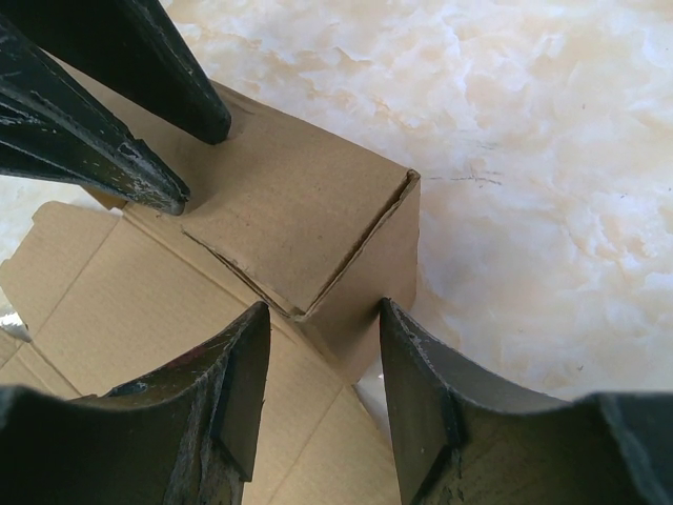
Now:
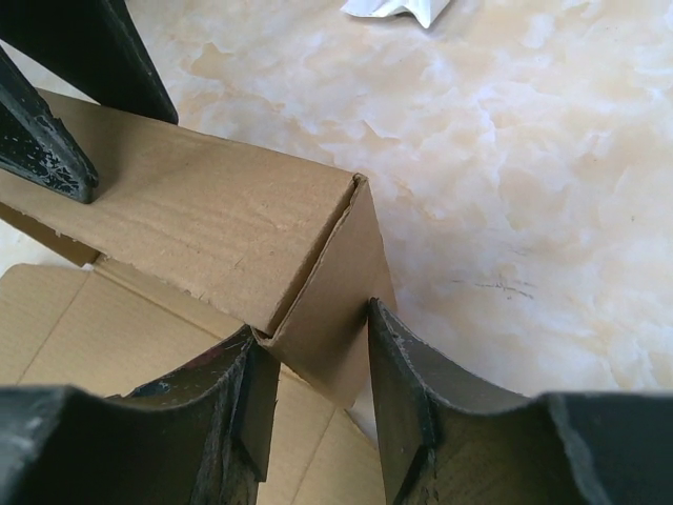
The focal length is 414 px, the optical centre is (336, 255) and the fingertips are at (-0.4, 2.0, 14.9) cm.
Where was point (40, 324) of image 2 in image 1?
[71, 263]
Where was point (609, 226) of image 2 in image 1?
[563, 116]
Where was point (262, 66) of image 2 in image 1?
[234, 6]
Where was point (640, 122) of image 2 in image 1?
[588, 22]
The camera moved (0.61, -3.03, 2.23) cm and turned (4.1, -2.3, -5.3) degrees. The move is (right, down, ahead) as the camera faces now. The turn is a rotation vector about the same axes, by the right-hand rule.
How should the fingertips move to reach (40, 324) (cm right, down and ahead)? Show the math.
Match in image 1: (71, 263)
Lens distortion: small
Without the rotation = (71, 263) rotated by (-4.1, 2.3, 5.3) degrees = (92, 269)
Parallax in y = 269 - 324 = -55 px
Pixels from centre = 269 - 255 = 14 px
Depth = (focal length × move down - pixels from centre × move ahead) / parallax = (414 × (-3.03) - 14 × 2.23) / (-55) = (-1254.42 - 31.22) / (-55) = -1285.64 / (-55) = 23.4 cm
Right of the camera ≈ -17.0 cm
Down from the camera ≈ 3.9 cm
From the fingertips = (right, down, depth) - fingertips = (-17.0, 3.9, 23.4) - (-0.4, 2.0, 14.9) = (-16.6, 1.9, 8.5) cm
Between the fingers? no
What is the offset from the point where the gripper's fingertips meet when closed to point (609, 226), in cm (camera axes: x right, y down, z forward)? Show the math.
Match in image 1: (563, 116)
Lens distortion: small
Without the rotation = (563, 116) rotated by (-4.1, 2.3, 5.3) degrees = (591, 168)
Parallax in y = 168 - 226 = -58 px
Pixels from centre = 168 - 255 = -87 px
Depth = (focal length × move down - pixels from centre × move ahead) / parallax = (414 × (-3.03) - (-87) × 2.23) / (-58) = (-1254.42 - (-194.01)) / (-58) = -1060.41 / (-58) = 18.3 cm
Right of the camera = (x - centre x) × depth / focal length = (609 - 336) × 18.3 / 414 = 12.1 cm
Down from the camera = (y - centre y) × depth / focal length = (226 - 255) × 18.3 / 414 = -1.3 cm
From the fingertips = (right, down, depth) - fingertips = (12.1, -1.3, 18.3) - (-0.4, 2.0, 14.9) = (12.5, -3.3, 3.4) cm
Between the fingers? no
